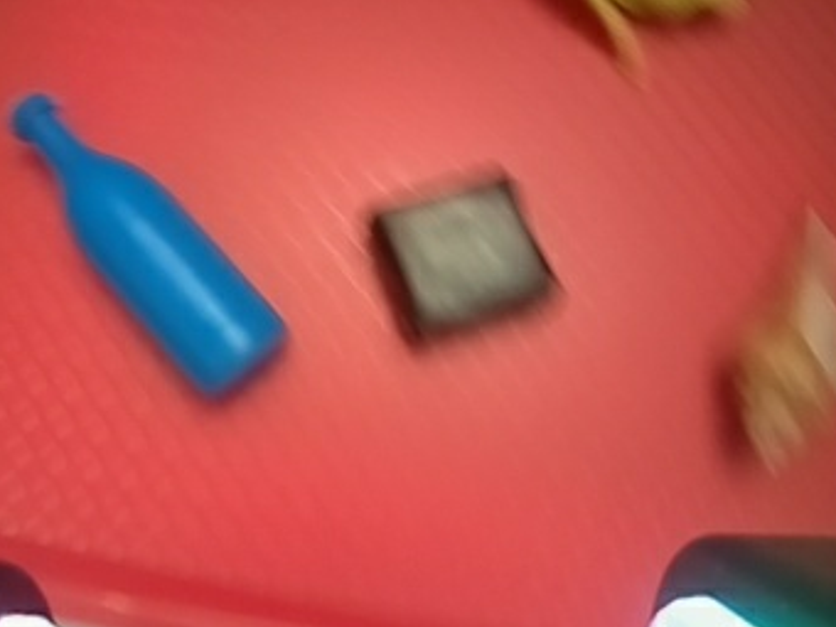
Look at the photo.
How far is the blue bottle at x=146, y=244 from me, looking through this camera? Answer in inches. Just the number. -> 10.6
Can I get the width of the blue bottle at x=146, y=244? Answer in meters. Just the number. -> 0.034
